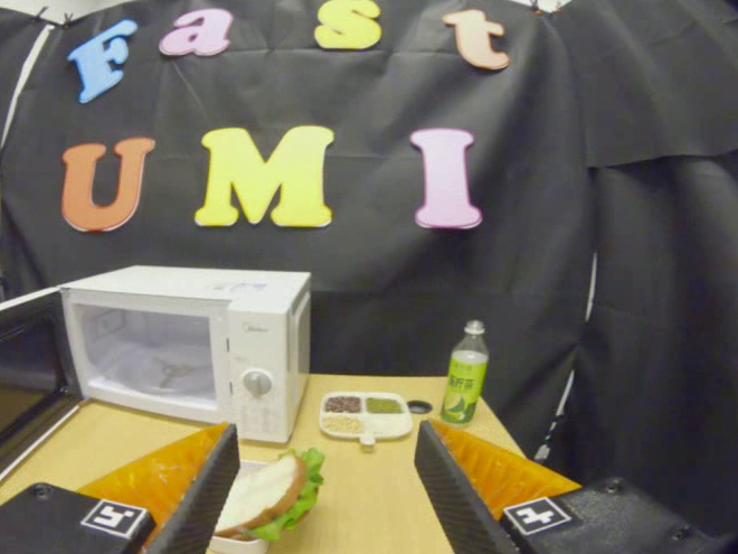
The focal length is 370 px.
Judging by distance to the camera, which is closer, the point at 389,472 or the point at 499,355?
the point at 389,472

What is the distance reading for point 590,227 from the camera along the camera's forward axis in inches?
34.56

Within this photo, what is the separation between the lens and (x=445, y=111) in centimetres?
87.5

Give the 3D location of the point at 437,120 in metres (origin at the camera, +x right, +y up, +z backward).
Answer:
(0.199, 0.474, -0.876)

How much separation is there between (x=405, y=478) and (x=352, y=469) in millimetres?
77

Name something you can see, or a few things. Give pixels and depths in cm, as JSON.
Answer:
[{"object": "sandwich", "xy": [265, 491], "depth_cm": 27.0}, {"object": "microwave", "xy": [188, 347], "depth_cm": 73.5}, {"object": "green bottle", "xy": [464, 385], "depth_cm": 55.9}]

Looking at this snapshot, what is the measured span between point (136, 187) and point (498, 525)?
1057 millimetres

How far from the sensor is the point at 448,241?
89.3 cm

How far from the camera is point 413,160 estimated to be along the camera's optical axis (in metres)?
0.879

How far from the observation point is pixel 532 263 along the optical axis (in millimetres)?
898

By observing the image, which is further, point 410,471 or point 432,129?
point 432,129

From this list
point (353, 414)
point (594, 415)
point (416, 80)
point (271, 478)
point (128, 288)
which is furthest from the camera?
point (416, 80)

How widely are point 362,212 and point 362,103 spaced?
0.347m

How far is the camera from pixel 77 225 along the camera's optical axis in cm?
77.1

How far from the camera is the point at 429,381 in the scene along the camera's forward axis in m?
0.806

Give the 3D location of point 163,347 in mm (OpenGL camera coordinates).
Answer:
(-475, -188, -727)

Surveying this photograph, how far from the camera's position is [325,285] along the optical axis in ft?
2.933

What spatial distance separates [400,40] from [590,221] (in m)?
0.798
